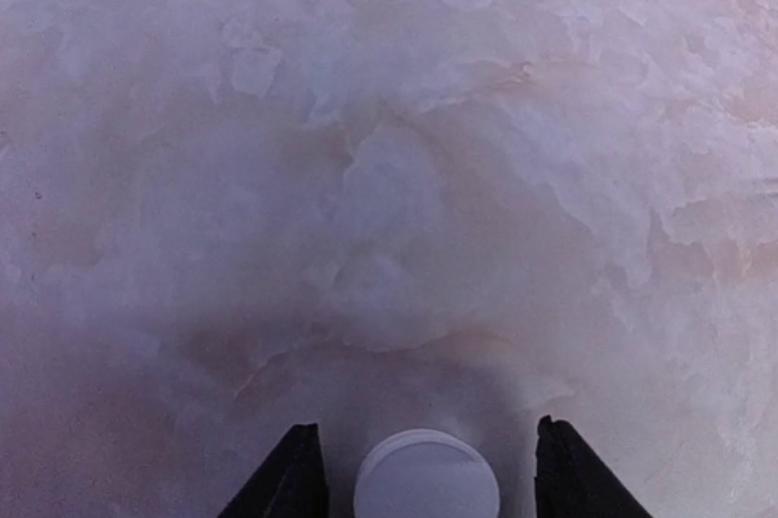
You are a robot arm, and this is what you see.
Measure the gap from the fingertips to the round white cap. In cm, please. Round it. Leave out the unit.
1

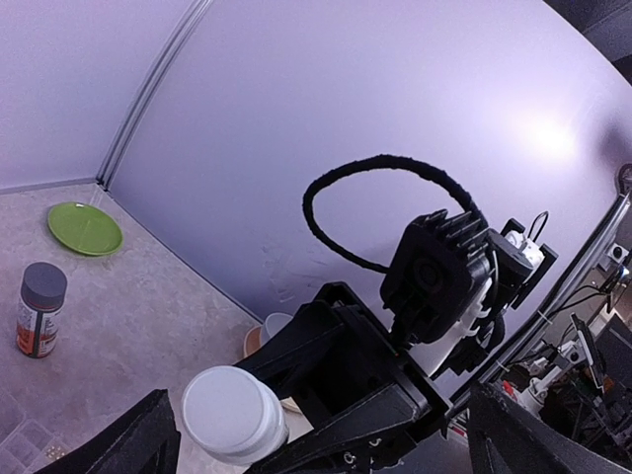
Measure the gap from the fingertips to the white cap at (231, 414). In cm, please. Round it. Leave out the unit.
3

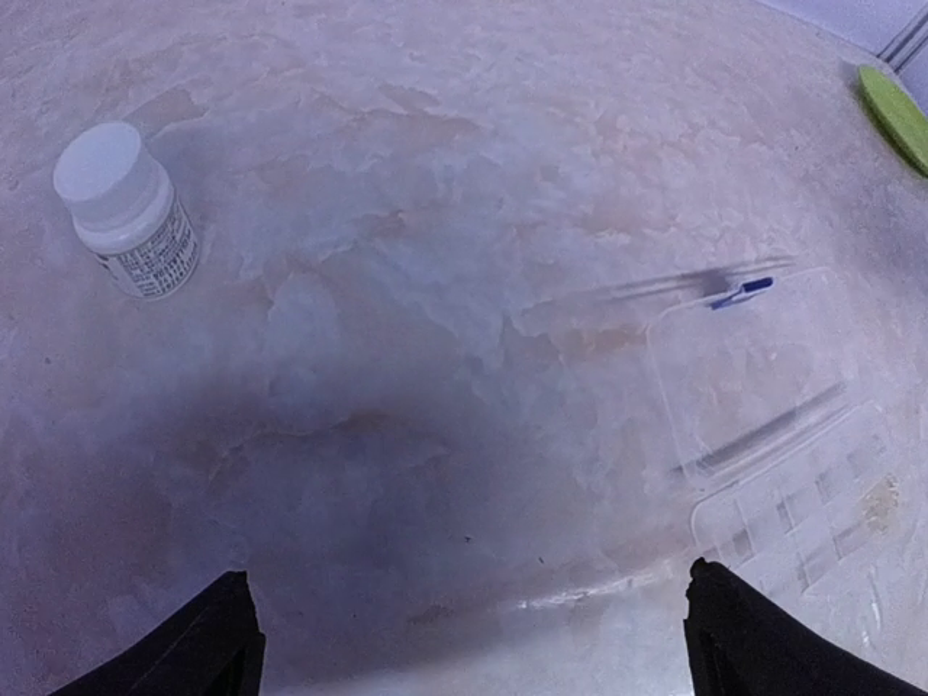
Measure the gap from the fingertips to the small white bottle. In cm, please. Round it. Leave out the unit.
13

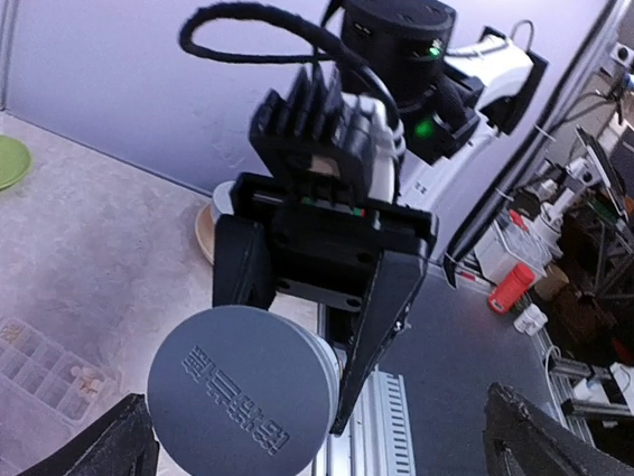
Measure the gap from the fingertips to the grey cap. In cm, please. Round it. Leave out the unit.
2

